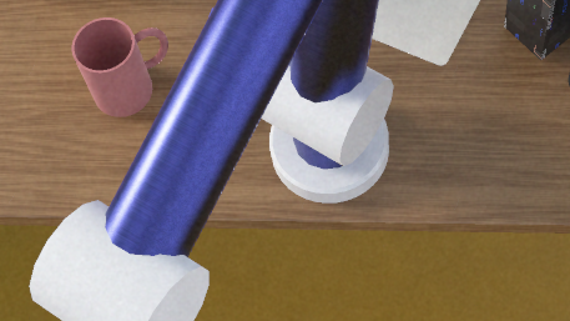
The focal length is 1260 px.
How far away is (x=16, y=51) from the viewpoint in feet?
5.212

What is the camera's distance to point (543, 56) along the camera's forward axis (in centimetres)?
150.8

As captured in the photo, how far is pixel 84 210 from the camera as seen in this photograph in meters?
1.082

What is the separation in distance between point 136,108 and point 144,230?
1.611 feet

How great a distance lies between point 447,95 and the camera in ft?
4.940

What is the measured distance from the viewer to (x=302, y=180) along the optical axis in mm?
1437

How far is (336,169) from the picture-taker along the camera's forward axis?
1.439 meters

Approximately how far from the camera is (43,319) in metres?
2.307

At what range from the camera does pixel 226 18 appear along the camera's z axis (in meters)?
1.062

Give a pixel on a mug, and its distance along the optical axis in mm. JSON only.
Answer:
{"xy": [107, 51], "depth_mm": 1527}

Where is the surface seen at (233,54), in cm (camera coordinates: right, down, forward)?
(-4.3, -8.9, 105.4)

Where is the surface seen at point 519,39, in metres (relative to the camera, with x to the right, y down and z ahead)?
(0.284, -0.147, 1.524)
